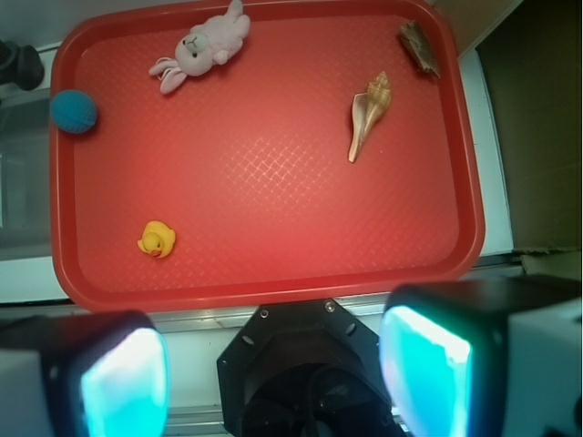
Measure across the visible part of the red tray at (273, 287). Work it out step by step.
Real size ~ 42.1 cm
Opposite edges: (50, 168), (470, 131)
Size in the image = sqrt((470 - 50)**2 + (168 - 131)**2) = 422 px
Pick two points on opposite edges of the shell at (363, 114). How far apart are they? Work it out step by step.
Real size ~ 2.8 cm
Opposite edges: (351, 107), (375, 122)
Size in the image = sqrt((375 - 351)**2 + (122 - 107)**2) = 28 px
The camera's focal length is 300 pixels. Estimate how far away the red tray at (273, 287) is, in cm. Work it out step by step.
Distance = focal length * real size / size in the image = 300 * 42.1 / 422 = 29.9 cm
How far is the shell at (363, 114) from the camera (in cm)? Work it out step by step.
Distance = focal length * real size / size in the image = 300 * 2.8 / 28 = 30.0 cm
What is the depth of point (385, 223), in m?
0.30
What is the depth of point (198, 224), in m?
0.30
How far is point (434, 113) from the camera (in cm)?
30.8
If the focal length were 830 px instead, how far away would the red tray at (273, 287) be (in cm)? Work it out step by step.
Distance = focal length * real size / size in the image = 830 * 42.1 / 422 = 82.8 cm
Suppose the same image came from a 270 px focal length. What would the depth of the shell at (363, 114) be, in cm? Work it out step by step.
Distance = focal length * real size / size in the image = 270 * 2.8 / 28 = 27.0 cm
